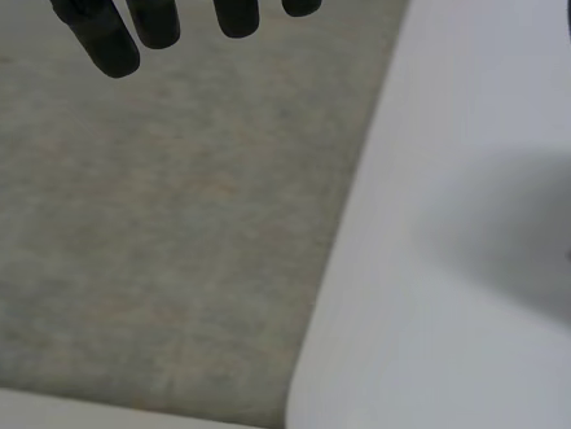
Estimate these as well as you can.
- I wonder if the spot at pixel (228, 407) is further away from the camera than the spot at pixel (337, 324). Write 1 for yes and 0 for no.
- 1
- Please report the distance between the lens and the spot at pixel (148, 93). Give it in inches. A rough figure will do. Write numbers in words.
- Twenty-one inches.
- whats closer to the camera the spot at pixel (372, 122) or the spot at pixel (16, 87)
- The spot at pixel (16, 87).
